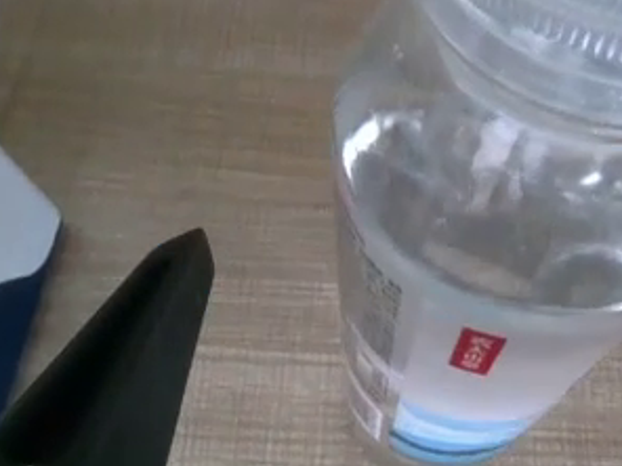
How far is the spot at (238, 72) away from the spot at (47, 439)?
A: 22.8 cm
B: 10.5 cm
C: 49.8 cm
A
How far is the spot at (5, 194) away from the spot at (532, 278)?
A: 17.6 cm
B: 68.7 cm
C: 135.8 cm
D: 34.7 cm
A
How far is the spot at (36, 85) away from the spot at (270, 389)?
A: 69.0 cm
B: 15.3 cm
C: 32.5 cm
B
What distance is the spot at (238, 72) from the camera at?
A: 29.0 cm
B: 117.1 cm
C: 46.2 cm
D: 73.6 cm
A
Work out how far the spot at (47, 439) is from the camera's viewpoint.
A: 8.0 cm
B: 3.7 cm
C: 17.2 cm
A
Depth comparison between the spot at (532, 278) and the spot at (326, 82): which is farther?
A: the spot at (326, 82)
B: the spot at (532, 278)
A
